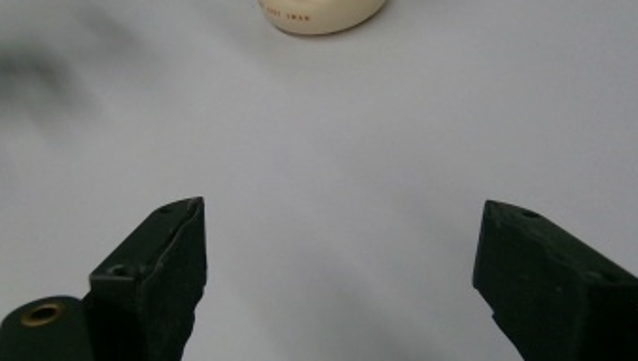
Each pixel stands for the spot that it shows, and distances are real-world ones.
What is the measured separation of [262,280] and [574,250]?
0.463ft

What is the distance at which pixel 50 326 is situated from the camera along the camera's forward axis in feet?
0.196

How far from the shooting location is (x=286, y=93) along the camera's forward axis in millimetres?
272

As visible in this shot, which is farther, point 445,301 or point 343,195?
point 343,195

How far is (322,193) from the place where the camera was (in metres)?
0.217

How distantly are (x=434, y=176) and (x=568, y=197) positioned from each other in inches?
2.34

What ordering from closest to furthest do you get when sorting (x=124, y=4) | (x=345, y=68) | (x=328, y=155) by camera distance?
(x=328, y=155), (x=345, y=68), (x=124, y=4)

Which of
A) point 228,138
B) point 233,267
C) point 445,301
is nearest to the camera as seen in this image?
point 445,301

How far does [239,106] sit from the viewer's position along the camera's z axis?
0.894 ft

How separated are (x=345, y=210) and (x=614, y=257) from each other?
11.4 centimetres

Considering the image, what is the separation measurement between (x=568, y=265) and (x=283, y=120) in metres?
0.204

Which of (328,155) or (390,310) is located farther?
(328,155)

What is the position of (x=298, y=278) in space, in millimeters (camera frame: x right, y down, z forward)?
(-10, 46, 189)

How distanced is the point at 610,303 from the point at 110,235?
0.228 m

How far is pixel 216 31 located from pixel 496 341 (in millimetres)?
299

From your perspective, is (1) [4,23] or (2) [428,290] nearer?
(2) [428,290]

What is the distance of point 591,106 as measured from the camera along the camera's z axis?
0.727 ft

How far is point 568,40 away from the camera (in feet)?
0.840

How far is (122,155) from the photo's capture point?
0.868 ft

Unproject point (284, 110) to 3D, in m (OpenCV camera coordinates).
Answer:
(-0.022, -0.044, 0.262)

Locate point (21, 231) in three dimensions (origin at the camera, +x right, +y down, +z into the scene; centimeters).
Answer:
(-18.0, 3.1, 23.9)

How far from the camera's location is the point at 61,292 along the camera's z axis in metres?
0.207

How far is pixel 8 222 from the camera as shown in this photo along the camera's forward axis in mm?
246
